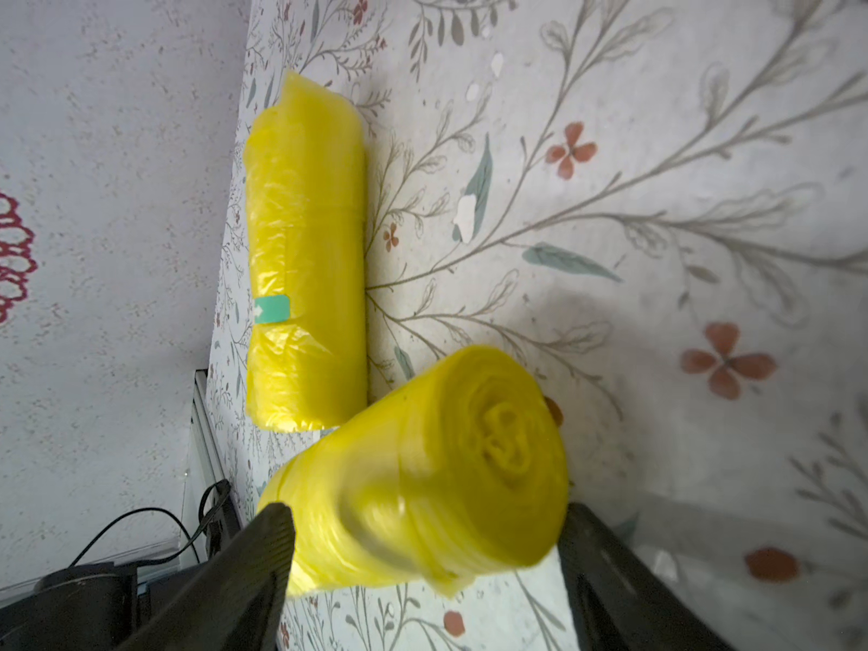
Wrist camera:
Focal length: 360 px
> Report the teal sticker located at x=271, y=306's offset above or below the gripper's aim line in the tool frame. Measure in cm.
2.6 up
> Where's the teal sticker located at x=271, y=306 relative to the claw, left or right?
left
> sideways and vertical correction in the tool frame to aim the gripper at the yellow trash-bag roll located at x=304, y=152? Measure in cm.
5.1 left, then 7.8 up
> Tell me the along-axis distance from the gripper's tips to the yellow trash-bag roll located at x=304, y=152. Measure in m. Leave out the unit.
0.100
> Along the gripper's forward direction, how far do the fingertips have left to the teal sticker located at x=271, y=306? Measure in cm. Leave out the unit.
7.2
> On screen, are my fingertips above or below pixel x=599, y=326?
below
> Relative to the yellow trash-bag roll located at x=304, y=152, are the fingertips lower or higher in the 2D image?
lower
